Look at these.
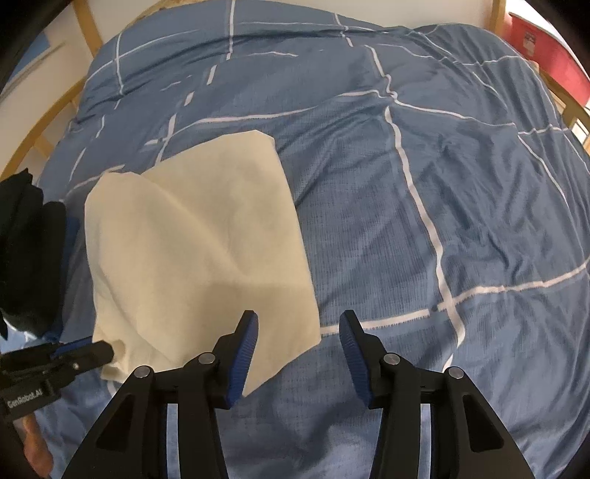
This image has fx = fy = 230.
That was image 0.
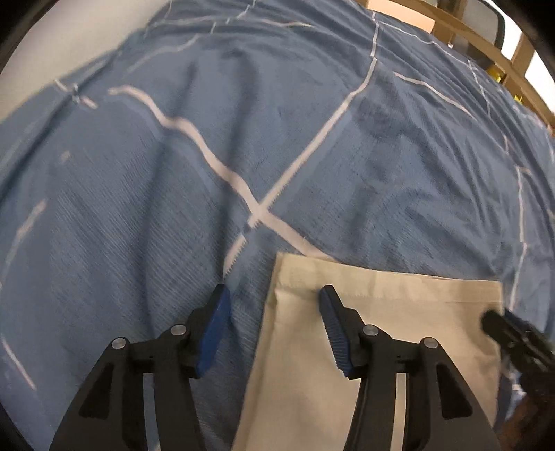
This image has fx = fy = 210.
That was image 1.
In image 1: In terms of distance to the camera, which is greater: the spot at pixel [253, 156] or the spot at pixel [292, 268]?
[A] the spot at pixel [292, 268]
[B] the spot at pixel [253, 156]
[B] the spot at pixel [253, 156]
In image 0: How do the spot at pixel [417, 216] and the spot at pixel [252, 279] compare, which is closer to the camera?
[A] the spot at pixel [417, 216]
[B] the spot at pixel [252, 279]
[B] the spot at pixel [252, 279]
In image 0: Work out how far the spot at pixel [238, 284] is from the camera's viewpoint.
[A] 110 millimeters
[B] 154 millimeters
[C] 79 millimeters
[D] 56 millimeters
[B] 154 millimeters
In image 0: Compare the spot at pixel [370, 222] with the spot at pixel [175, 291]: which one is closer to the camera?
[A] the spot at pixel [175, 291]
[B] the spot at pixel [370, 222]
[A] the spot at pixel [175, 291]
